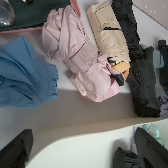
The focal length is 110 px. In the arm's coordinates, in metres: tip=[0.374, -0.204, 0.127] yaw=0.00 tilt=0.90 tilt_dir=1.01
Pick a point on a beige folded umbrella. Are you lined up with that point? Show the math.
Beige folded umbrella: at (108, 32)
Where the gripper would land if lowered vertically: (47, 118)
Error right in the image ~ 0.114 m
Error up in the image ~ 0.172 m
Image right, in the arm's axes = (cos(yaw), sin(yaw)) = (cos(0.00), sin(0.00)) = (1.000, 0.000)
Image up, in the arm's axes = (-sin(yaw), cos(yaw)) = (0.000, 1.000)
Move = error right * image right + error up * image up = 0.114 * (1.000, 0.000) + 0.172 * (0.000, 1.000) = (0.114, 0.172) m
New position = tip + move = (0.374, -0.204) + (0.114, 0.172) = (0.488, -0.032) m
Length of the move = sqrt(0.114**2 + 0.172**2) = 0.206 m
Lined up (within 0.02 m)? 0.206 >= 0.02, so no
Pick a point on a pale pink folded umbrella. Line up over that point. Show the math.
Pale pink folded umbrella: at (75, 56)
Where the gripper would land if lowered vertically: (47, 118)
Error right in the image ~ 0.022 m
Error up in the image ~ 0.094 m
Image right, in the arm's axes = (cos(yaw), sin(yaw)) = (cos(0.00), sin(0.00)) = (1.000, 0.000)
Image up, in the arm's axes = (-sin(yaw), cos(yaw)) = (0.000, 1.000)
Move = error right * image right + error up * image up = 0.022 * (1.000, 0.000) + 0.094 * (0.000, 1.000) = (0.022, 0.094) m
New position = tip + move = (0.374, -0.204) + (0.022, 0.094) = (0.396, -0.110) m
Length of the move = sqrt(0.022**2 + 0.094**2) = 0.097 m
Lined up already (within 0.02 m)? 0.097 >= 0.02, so no
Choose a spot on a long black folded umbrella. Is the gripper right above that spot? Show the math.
Long black folded umbrella: at (139, 71)
Where the gripper would land if lowered vertically: (47, 118)
Error right in the image ~ 0.219 m
Error up in the image ~ 0.099 m
Image right, in the arm's axes = (cos(yaw), sin(yaw)) = (cos(0.00), sin(0.00)) = (1.000, 0.000)
Image up, in the arm's axes = (-sin(yaw), cos(yaw)) = (0.000, 1.000)
Move = error right * image right + error up * image up = 0.219 * (1.000, 0.000) + 0.099 * (0.000, 1.000) = (0.219, 0.099) m
New position = tip + move = (0.374, -0.204) + (0.219, 0.099) = (0.593, -0.105) m
Length of the move = sqrt(0.219**2 + 0.099**2) = 0.240 m
Lined up (within 0.02 m)? 0.240 >= 0.02, so no
